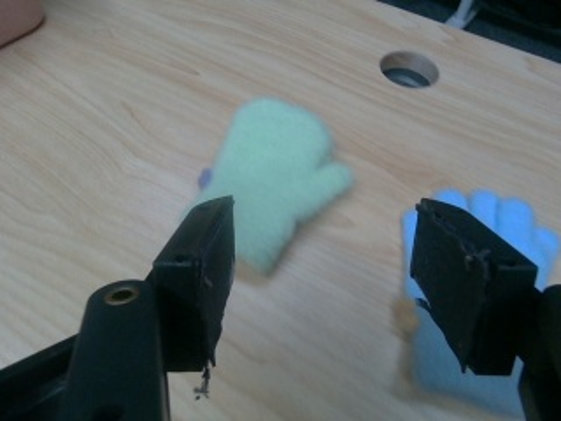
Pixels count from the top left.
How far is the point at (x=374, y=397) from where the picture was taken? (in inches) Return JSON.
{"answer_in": 7.0}
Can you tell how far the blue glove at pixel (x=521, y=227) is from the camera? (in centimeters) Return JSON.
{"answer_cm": 21.9}
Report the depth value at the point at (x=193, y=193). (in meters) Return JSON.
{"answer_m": 0.239}
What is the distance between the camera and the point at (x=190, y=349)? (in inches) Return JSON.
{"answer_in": 3.0}
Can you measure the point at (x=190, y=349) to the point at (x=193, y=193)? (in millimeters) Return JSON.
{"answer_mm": 172}
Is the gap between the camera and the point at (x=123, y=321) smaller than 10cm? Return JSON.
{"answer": true}
